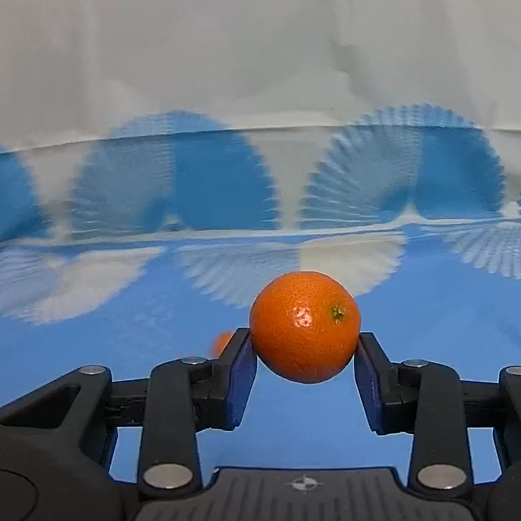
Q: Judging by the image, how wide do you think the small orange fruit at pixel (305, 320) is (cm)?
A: About 3.4 centimetres
